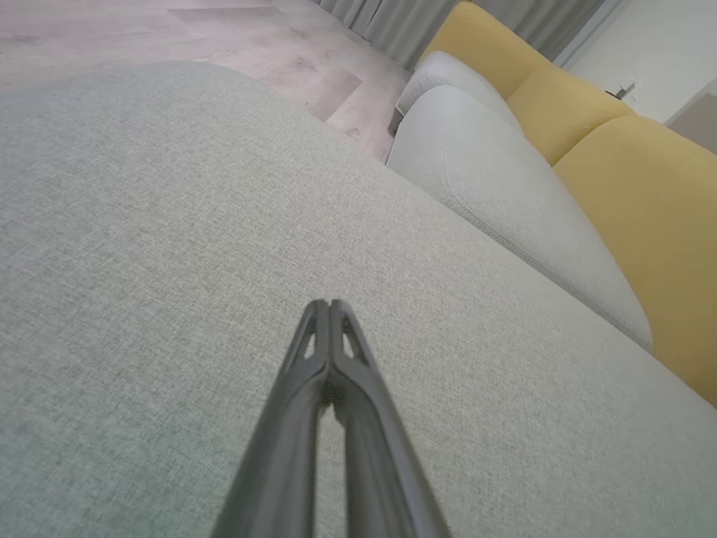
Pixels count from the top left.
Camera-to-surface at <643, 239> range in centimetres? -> 96.8 cm
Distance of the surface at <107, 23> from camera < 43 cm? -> no
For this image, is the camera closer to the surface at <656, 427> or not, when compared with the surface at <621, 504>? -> no
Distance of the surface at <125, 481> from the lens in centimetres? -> 11.2 cm
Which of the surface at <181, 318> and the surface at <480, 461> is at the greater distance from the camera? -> the surface at <480, 461>
